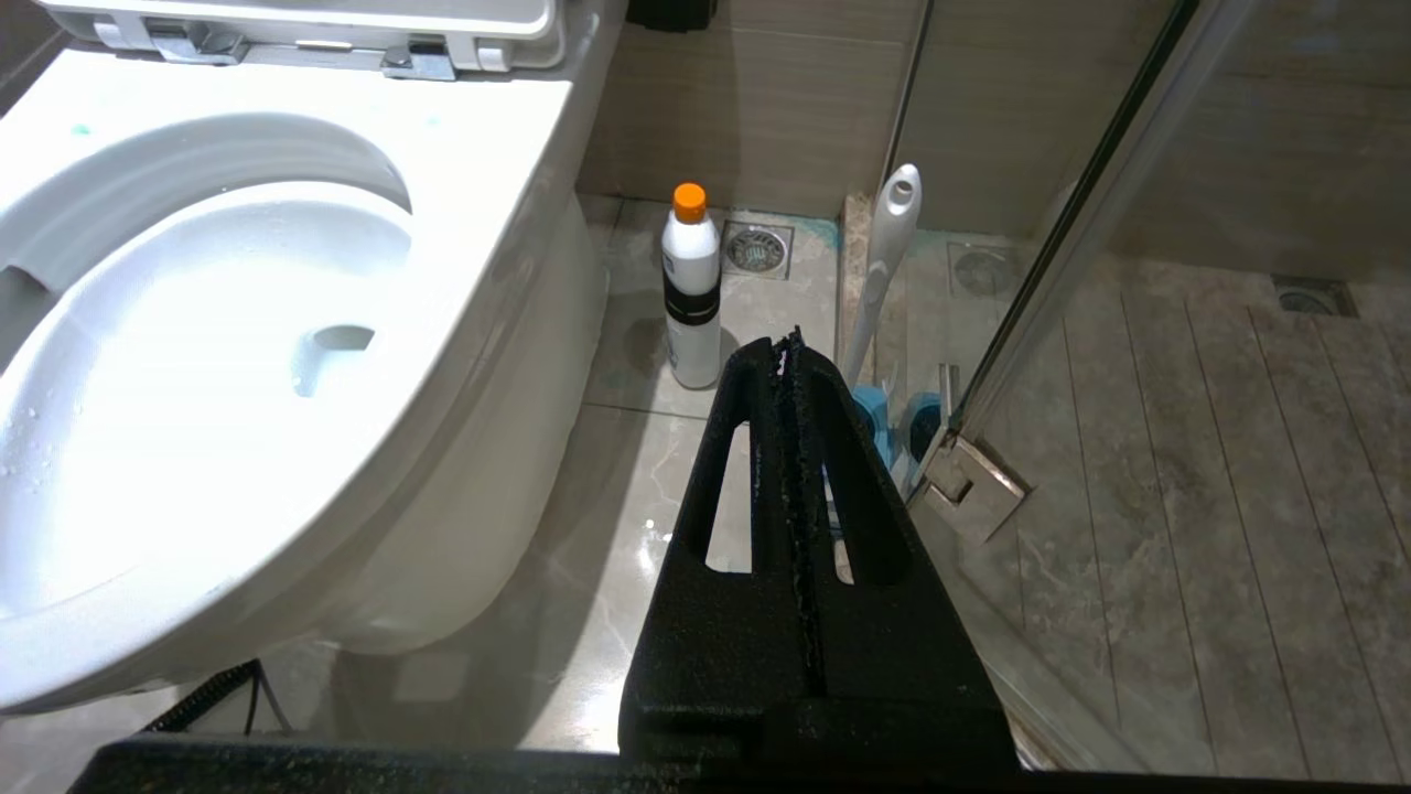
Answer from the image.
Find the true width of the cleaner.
62mm
